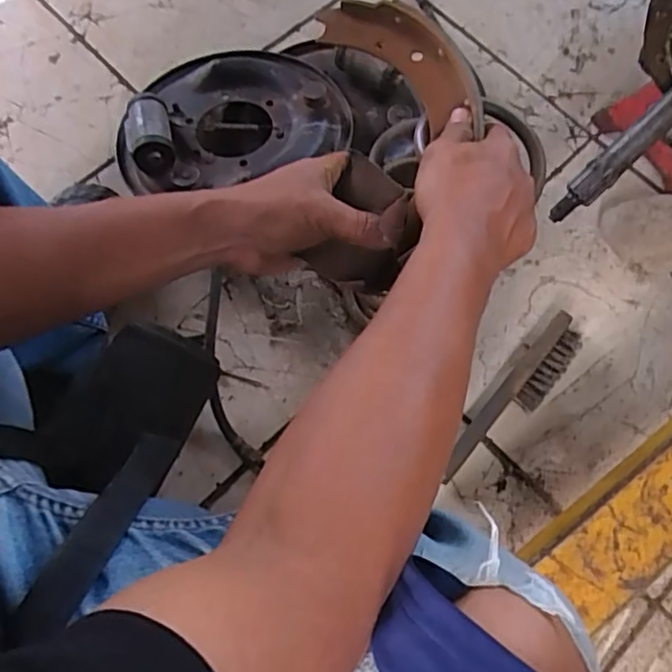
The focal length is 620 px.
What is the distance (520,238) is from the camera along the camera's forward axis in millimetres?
400

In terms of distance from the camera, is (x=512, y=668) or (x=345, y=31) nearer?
(x=512, y=668)

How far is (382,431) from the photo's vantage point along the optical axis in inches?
10.67

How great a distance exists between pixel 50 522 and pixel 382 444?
21.9 centimetres

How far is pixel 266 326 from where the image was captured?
29.10 inches

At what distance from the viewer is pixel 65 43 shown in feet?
2.728

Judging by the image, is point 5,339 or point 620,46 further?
point 620,46

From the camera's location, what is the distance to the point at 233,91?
75.5 cm

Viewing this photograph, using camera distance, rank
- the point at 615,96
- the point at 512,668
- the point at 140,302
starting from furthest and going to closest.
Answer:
the point at 615,96 → the point at 140,302 → the point at 512,668

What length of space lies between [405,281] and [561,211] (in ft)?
0.978

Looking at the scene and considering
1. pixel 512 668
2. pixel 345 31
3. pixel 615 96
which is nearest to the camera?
pixel 512 668

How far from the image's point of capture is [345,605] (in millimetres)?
229

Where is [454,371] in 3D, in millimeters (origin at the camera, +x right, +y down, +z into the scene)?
(57, 16, 297)

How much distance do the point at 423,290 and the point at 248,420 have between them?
42.5cm

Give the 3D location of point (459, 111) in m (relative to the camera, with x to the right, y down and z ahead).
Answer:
(0.089, -0.162, 0.437)

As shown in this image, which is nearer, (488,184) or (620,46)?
(488,184)

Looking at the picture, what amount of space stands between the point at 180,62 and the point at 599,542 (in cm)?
73.1

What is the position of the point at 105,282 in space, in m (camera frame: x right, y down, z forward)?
(-0.141, -0.033, 0.391)

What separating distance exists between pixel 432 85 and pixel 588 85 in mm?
501

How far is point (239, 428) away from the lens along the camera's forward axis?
705 mm

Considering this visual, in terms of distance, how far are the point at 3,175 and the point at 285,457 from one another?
0.391 meters

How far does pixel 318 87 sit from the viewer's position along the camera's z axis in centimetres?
73.4

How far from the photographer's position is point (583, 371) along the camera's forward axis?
0.724 m
